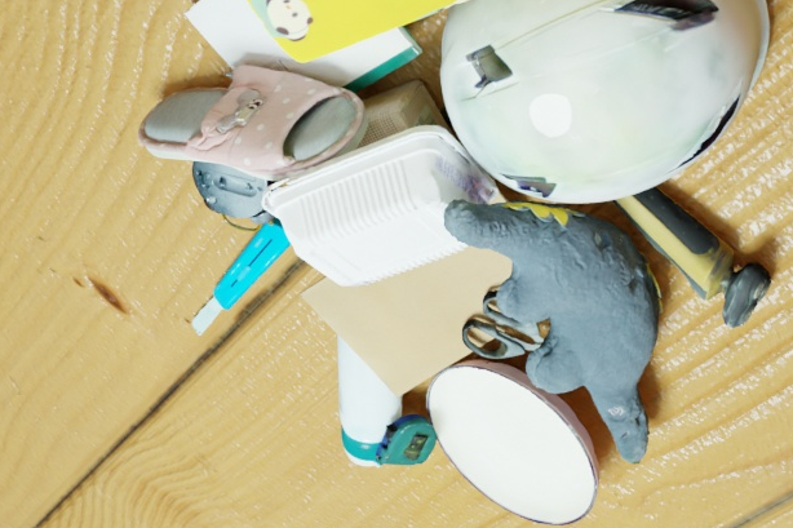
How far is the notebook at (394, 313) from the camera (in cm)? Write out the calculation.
Opposite edges: (308, 305), (511, 264)
Physical size parallel to the image plane: about 19.0 cm
Size in the image = sqrt((511 - 308)^2 + (305 - 264)^2) = 207 px
Focal length: about 1190 px
Distance = focal length * physical size / size in the image = 1190 * 19.0 / 207 = 109.2 cm
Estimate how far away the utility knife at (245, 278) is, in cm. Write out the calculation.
Opposite edges: (282, 228), (191, 326)
Physical size parallel to the image plane: about 13.9 cm
Size in the image = sqrt((282 - 191)^2 + (326 - 228)^2) = 134 px
Distance = focal length * physical size / size in the image = 1190 * 13.9 / 134 = 123.4 cm
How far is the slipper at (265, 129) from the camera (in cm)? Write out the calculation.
Opposite edges: (161, 102), (353, 142)
Physical size parallel to the image plane: about 17.5 cm
Size in the image = sqrt((353 - 161)^2 + (142 - 102)^2) = 196 px
Distance = focal length * physical size / size in the image = 1190 * 17.5 / 196 = 106.2 cm
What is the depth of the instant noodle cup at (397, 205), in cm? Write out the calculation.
Opposite edges: (293, 249), (481, 169)
Physical size parallel to the image plane: about 17.1 cm
Size in the image = sqrt((481 - 293)^2 + (249 - 169)^2) = 204 px
Distance = focal length * physical size / size in the image = 1190 * 17.1 / 204 = 99.8 cm
